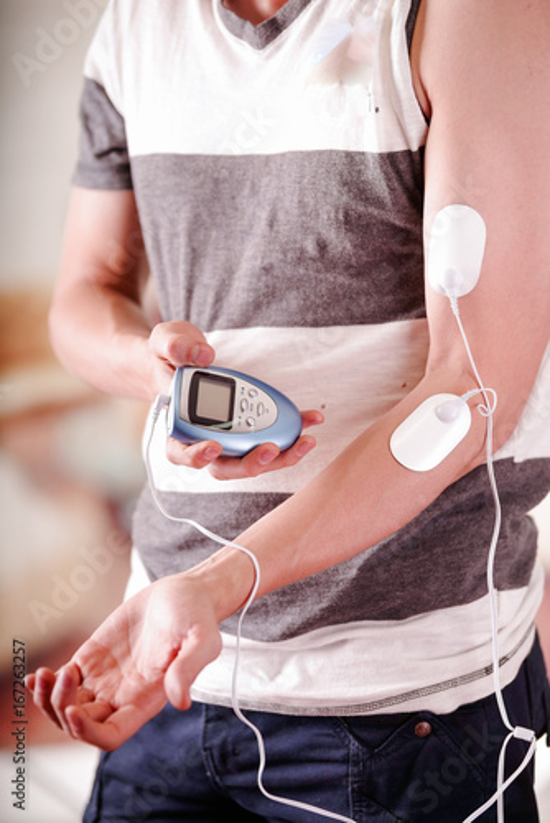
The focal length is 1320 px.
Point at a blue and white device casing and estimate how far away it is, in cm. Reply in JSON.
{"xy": [229, 410], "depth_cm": 102.1}
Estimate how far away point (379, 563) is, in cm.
108.0
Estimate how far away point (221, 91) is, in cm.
113.7
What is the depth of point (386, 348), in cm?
108.5
